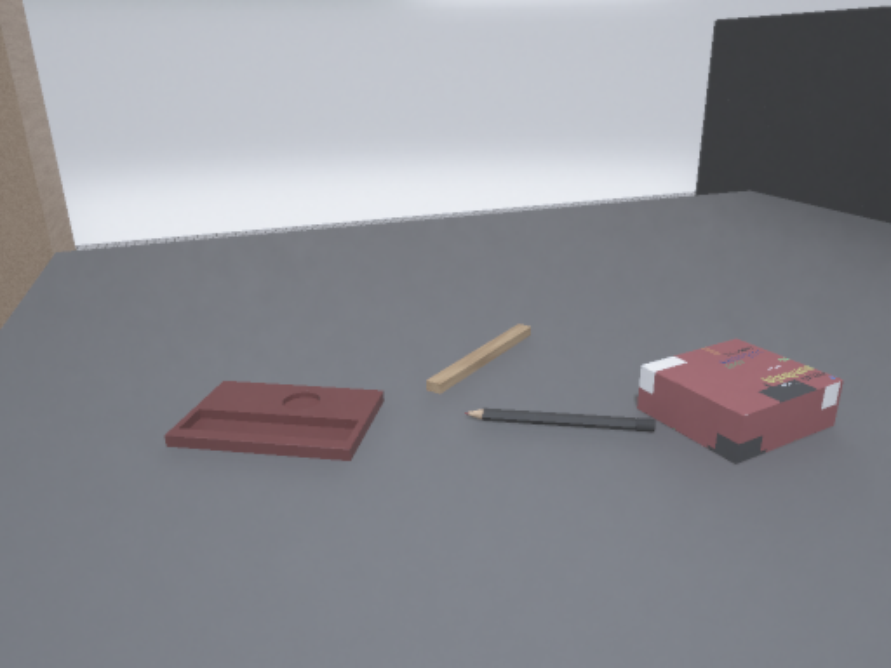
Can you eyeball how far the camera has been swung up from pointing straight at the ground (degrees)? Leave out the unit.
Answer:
68
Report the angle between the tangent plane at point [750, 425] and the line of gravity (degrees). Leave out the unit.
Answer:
1
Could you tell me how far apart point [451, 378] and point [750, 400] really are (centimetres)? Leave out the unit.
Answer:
22
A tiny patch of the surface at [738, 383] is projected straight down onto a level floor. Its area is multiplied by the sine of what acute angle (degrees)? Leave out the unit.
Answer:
90
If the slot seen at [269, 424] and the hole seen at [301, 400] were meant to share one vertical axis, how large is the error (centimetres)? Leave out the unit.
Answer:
4
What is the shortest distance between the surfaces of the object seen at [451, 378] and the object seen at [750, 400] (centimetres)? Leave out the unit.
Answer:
14
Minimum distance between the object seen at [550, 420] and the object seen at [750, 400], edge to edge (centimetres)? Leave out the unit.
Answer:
1
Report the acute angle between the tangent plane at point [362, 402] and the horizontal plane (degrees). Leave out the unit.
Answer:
1
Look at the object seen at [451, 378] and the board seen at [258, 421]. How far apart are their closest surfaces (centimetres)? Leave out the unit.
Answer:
4
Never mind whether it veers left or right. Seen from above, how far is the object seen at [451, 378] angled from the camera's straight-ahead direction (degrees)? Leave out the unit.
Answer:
35
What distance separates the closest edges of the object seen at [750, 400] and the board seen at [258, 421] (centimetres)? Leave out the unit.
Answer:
19
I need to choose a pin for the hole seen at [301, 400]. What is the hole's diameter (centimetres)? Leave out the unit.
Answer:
3
